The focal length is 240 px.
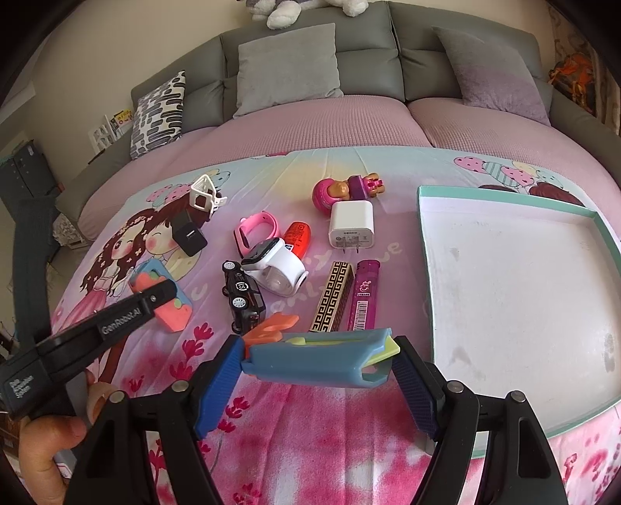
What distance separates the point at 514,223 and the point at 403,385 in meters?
0.24

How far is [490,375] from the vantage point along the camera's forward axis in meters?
0.13

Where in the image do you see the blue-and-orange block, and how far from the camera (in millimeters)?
(316, 359), 96 millimeters

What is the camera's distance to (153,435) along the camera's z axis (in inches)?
5.52

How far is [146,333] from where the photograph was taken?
8.17 inches

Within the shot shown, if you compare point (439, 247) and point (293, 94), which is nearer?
point (439, 247)

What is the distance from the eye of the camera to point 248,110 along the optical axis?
69.1 cm

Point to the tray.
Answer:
(427, 248)

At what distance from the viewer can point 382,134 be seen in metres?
0.41

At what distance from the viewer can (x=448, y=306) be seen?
166 mm

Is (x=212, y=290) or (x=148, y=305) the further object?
(x=212, y=290)

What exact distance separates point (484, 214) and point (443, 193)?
58 mm

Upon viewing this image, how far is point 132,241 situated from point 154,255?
0.09m

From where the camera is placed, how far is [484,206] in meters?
0.20

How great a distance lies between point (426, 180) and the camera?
0.27 meters

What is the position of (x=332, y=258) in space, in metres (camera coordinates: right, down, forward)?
(0.017, -0.015, 0.224)

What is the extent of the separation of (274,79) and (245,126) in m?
0.25

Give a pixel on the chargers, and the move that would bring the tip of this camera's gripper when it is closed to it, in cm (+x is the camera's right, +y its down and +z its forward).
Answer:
(351,225), offset (3.2, -8.0, 8.1)

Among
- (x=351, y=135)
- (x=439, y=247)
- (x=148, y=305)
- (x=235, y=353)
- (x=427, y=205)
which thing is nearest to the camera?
(x=235, y=353)

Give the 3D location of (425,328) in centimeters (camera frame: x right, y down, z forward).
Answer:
(8.3, 4.0, 16.3)
